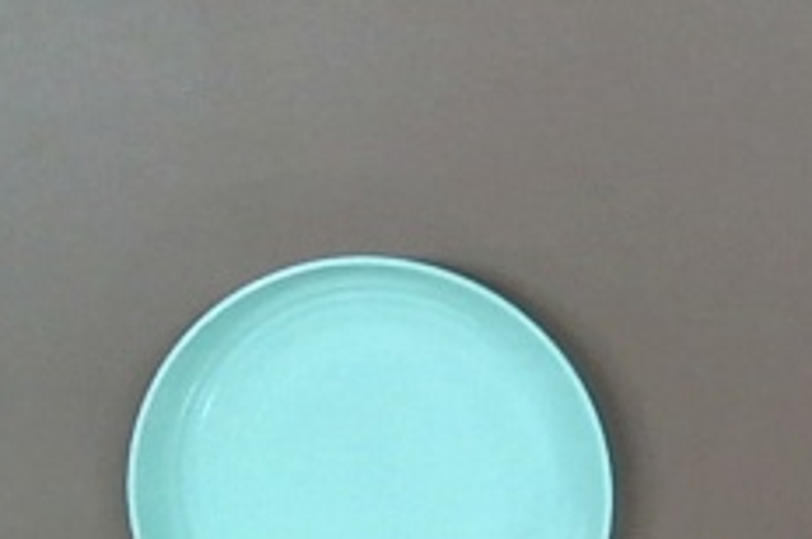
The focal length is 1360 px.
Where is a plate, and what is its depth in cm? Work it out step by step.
Pixel: (369, 446)
Endpoints: (131, 491), (610, 491)
Size in the image = 610 - 131 = 479 px
Physical size ≈ 19.9 cm
Distance from the camera = focal length · physical size / size in the image = 1360 · 19.9 / 479 = 56.5 cm
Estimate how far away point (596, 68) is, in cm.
55.1
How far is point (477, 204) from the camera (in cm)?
56.1
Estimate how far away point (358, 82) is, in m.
0.554
